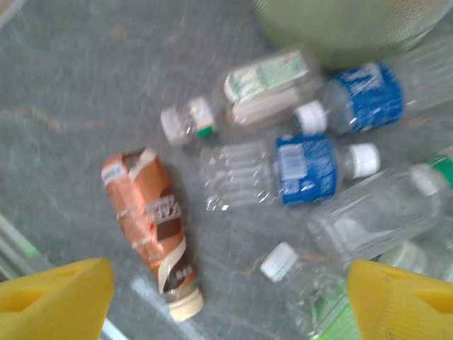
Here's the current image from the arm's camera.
In a Cartesian frame with y pointing up over the image, would subtracting the y of the brown-and-orange labelled bottle at (x=151, y=220) from the y of the green-and-white labelled bottle at (x=266, y=80) give a positive or negative number?
Positive
Tap the brown-and-orange labelled bottle at (x=151, y=220) on its right side, camera view. Does the brown-and-orange labelled bottle at (x=151, y=220) end up farther or closer, relative to the green-and-white labelled bottle at (x=266, y=80)?
Farther
Which one, the brown-and-orange labelled bottle at (x=151, y=220) or the green-and-white labelled bottle at (x=266, y=80), is not the rightmost of the two?
The brown-and-orange labelled bottle
